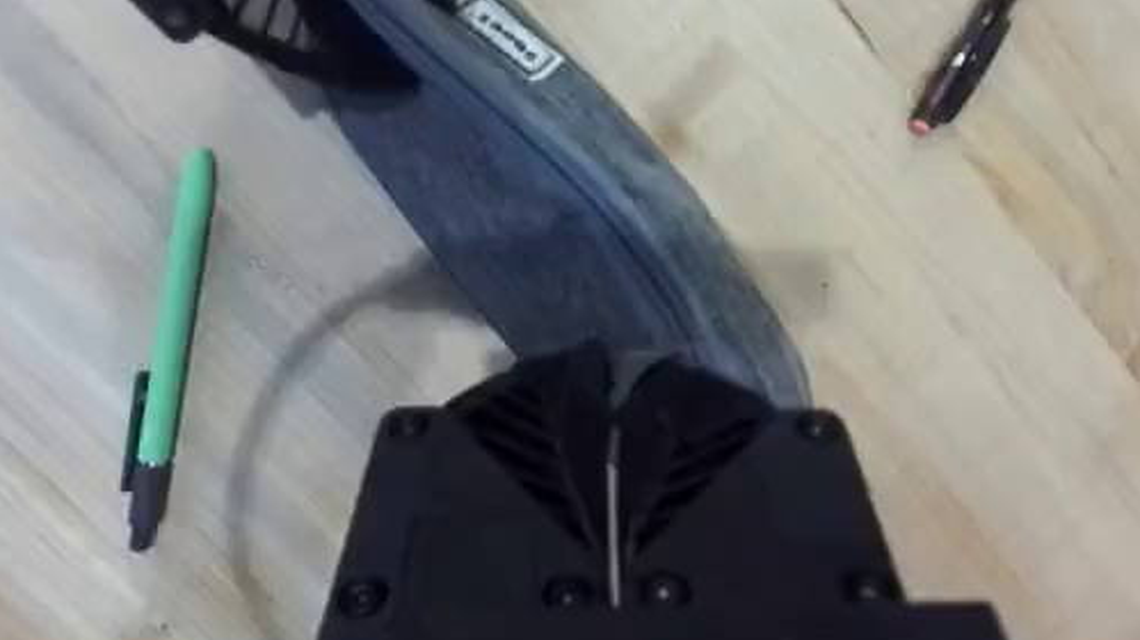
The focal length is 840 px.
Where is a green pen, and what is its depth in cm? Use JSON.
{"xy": [172, 341], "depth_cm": 29.5}
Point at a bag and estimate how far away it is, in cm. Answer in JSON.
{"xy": [549, 227], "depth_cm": 23.9}
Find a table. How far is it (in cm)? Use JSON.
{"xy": [1054, 364], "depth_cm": 34.5}
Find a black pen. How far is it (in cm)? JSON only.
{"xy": [990, 19], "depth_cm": 32.4}
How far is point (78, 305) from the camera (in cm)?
29.8
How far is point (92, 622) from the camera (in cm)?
30.5
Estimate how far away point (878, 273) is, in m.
0.33
